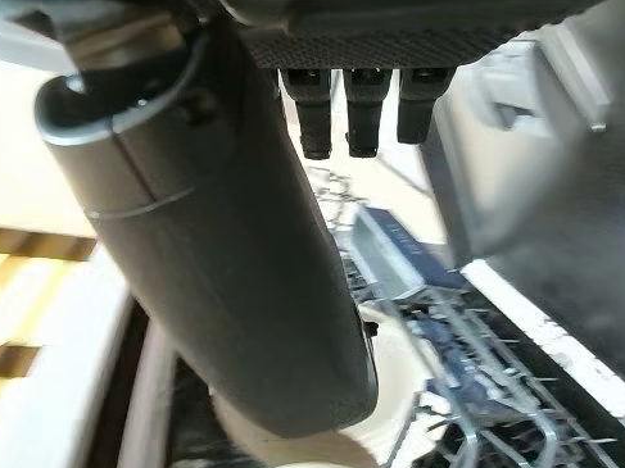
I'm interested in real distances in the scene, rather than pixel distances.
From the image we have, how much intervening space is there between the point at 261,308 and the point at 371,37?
51mm

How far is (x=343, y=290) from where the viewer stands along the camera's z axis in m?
0.087

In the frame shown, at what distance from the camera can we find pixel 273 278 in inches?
2.80

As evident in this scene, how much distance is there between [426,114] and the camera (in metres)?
0.133

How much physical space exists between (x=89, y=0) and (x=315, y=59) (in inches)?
1.50

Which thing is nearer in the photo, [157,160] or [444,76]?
[157,160]

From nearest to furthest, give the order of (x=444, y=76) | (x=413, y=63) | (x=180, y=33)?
(x=180, y=33), (x=413, y=63), (x=444, y=76)

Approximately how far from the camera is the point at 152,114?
48mm

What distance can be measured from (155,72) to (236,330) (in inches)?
1.89

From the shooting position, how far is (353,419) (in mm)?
104

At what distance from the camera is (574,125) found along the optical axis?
0.312 metres

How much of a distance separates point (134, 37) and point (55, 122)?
0.057 feet

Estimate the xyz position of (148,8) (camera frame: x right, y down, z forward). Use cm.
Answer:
(-1.9, -2.6, 4.4)

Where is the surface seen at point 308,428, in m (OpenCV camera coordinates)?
(-0.001, 0.049, 0.099)

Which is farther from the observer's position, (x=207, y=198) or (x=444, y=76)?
(x=444, y=76)

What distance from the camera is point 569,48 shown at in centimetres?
27.5

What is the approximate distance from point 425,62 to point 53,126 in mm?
62

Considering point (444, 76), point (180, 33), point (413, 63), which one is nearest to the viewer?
point (180, 33)

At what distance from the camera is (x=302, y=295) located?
7.5 cm

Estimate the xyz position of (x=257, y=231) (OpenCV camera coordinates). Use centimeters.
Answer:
(-0.9, 0.0, 6.6)

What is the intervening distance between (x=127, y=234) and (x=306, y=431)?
0.226ft

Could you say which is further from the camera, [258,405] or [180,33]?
[258,405]

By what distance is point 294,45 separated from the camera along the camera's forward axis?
65 mm
